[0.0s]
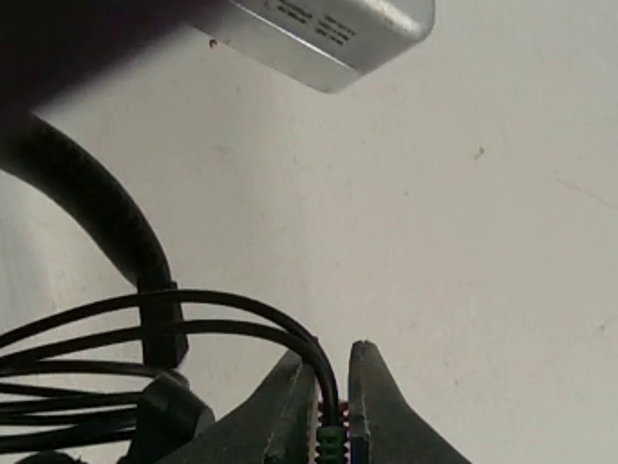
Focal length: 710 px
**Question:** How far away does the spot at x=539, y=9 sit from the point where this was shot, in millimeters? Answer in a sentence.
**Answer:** The depth is 492 mm.

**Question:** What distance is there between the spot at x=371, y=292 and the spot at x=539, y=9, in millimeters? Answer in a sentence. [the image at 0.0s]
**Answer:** It's about 240 mm.

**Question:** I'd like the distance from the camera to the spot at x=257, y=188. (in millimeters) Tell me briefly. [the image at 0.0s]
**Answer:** 386 mm from the camera.

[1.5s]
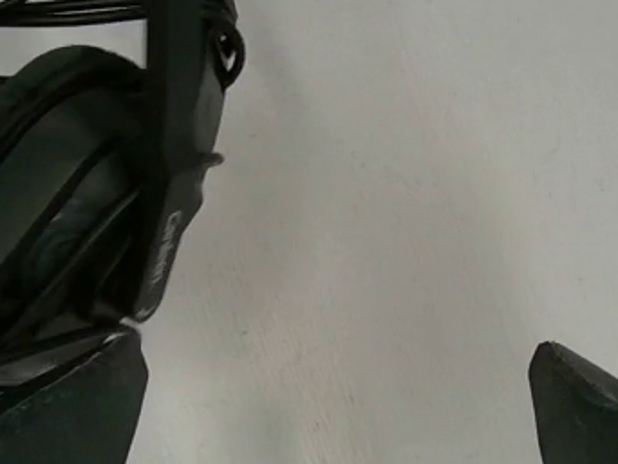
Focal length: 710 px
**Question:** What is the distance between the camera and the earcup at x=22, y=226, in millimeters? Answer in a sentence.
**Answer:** Its depth is about 167 mm.

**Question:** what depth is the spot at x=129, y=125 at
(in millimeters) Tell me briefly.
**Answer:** Looks like 183 mm.

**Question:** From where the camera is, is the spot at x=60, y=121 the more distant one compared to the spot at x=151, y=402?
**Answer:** no

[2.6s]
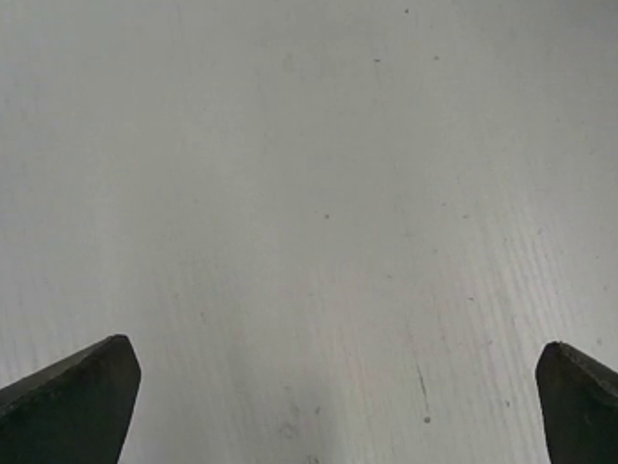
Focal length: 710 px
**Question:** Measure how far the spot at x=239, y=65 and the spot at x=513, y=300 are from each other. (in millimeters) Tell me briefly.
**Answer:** About 148 mm apart.

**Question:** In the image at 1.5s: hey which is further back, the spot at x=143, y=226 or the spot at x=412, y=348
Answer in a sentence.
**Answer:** The farther one is the spot at x=412, y=348.

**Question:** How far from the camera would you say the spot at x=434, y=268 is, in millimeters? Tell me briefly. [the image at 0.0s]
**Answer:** Looks like 439 mm.

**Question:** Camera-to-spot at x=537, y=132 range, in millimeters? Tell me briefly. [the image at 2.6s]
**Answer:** Around 307 mm.

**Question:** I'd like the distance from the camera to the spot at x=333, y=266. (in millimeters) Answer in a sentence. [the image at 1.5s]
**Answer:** I'd say 362 mm.

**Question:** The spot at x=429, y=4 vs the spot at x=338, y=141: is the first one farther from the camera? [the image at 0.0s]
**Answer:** no

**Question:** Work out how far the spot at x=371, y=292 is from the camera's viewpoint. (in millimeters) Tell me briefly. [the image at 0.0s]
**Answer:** Around 417 mm.

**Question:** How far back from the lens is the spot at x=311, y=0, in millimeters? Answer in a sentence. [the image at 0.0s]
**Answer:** The depth is 108 mm.

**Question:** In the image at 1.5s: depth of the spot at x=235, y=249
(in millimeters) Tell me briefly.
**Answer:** Looks like 357 mm.

